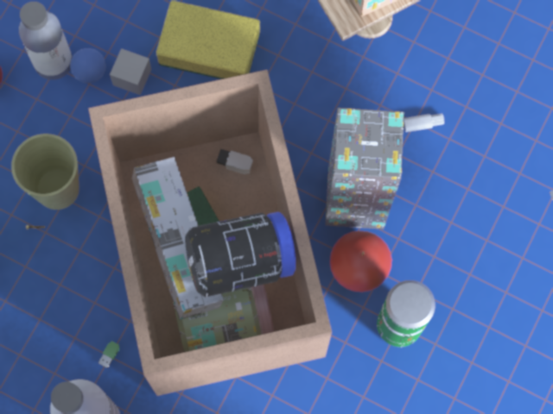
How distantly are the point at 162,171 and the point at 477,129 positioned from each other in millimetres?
406

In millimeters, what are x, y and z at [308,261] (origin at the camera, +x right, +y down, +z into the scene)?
(34, 58, 1408)

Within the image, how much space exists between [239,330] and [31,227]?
296 mm

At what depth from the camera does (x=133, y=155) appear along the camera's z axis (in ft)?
5.244

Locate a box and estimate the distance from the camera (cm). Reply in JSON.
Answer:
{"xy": [364, 167], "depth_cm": 138.6}

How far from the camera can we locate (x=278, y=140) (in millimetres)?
1443

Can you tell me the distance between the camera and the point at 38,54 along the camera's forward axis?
156.1cm

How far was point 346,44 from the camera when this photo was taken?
1.656 metres

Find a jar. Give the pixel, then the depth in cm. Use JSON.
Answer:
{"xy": [239, 253], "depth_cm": 138.2}

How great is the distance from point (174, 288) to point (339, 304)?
22.7cm

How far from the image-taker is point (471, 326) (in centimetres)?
156.3

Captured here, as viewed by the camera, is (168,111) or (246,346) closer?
(246,346)

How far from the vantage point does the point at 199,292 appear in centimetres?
140.5

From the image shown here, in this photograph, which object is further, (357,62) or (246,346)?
(357,62)

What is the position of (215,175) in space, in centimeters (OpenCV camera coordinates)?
(-7.4, -3.8, 160.7)

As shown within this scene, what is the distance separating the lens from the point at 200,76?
164.3 centimetres

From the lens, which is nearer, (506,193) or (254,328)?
(254,328)

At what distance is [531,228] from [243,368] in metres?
0.391

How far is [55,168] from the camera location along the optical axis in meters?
1.603
